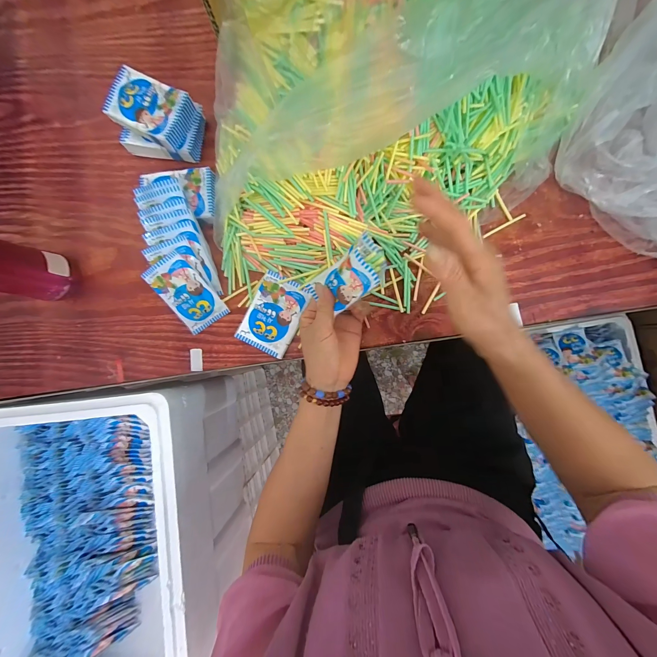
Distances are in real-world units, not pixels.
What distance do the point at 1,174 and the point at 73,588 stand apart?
2.360 ft

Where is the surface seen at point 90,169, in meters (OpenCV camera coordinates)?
(-0.362, -0.241, 0.420)

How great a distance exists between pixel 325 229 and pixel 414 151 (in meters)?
0.14

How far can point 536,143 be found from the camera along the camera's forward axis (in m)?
0.34

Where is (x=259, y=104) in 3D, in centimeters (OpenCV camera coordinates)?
(-8.3, -26.9, 33.1)

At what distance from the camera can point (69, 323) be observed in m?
0.42

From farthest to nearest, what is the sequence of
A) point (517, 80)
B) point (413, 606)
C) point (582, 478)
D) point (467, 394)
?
point (467, 394)
point (517, 80)
point (582, 478)
point (413, 606)

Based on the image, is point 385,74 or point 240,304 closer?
point 385,74

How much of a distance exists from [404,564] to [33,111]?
79.3cm

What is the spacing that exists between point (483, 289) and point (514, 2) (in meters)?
0.21

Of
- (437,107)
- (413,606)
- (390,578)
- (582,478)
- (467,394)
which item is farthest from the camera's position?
(467,394)

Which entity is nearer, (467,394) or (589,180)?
(589,180)

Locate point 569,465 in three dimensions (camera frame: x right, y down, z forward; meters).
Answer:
(0.252, 0.143, 0.289)

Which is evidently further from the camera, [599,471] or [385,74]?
[385,74]

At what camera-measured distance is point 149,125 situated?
0.37 meters

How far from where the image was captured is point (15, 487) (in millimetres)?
512

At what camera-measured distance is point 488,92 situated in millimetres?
322

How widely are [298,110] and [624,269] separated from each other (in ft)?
1.49

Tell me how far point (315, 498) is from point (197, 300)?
29.9cm

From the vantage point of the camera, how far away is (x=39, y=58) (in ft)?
1.44

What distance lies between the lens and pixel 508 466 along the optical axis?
1.377ft

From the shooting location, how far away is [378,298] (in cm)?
37.6

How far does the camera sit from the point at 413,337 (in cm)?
37.1
